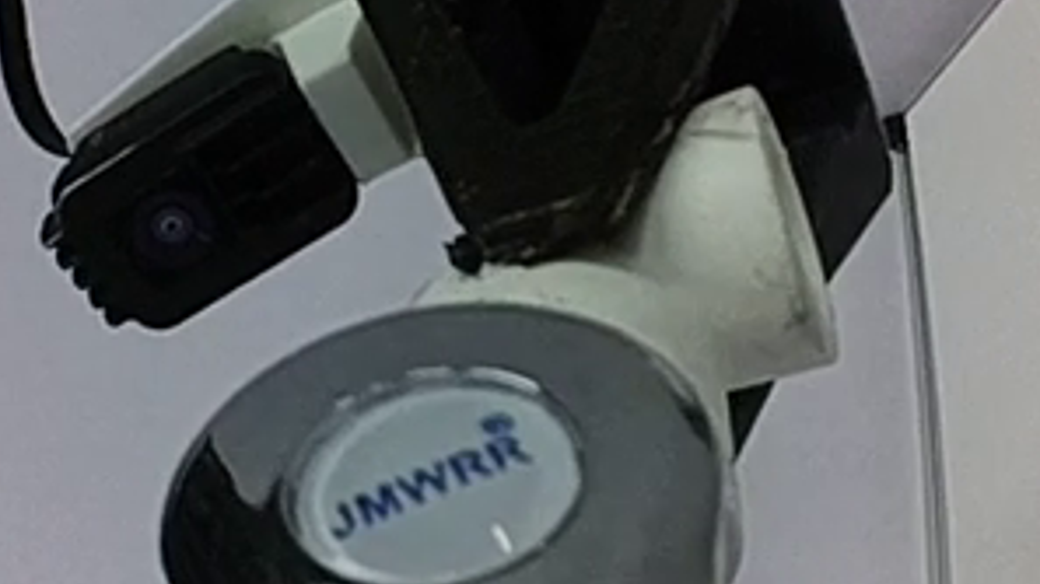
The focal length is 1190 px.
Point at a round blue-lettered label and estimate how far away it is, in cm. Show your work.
Position in the image: (439, 484)
Opposite edges: (296, 533), (569, 434)
Span in the image = √((569 - 296)² + (533 - 434)²) = 290 px
True span ≈ 1.9 cm
Distance from the camera = focal length · true span / span in the image = 1190 · 1.9 / 290 = 7.8 cm
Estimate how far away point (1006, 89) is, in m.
0.795
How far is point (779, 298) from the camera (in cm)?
11.9
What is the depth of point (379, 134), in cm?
20.1
